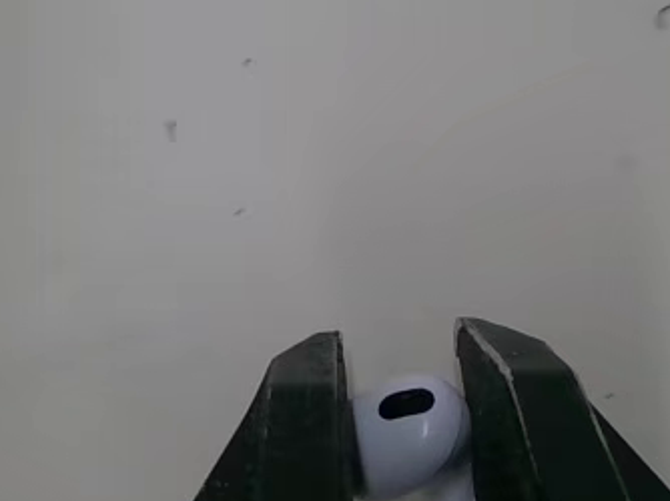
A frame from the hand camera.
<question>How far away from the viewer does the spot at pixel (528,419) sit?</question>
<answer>7.3 cm</answer>
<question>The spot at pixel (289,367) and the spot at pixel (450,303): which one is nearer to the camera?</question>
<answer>the spot at pixel (289,367)</answer>
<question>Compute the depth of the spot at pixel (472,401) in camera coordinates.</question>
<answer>8.8 cm</answer>
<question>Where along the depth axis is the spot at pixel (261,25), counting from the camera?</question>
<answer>12.4 cm</answer>
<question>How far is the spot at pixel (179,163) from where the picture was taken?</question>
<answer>11.9 cm</answer>
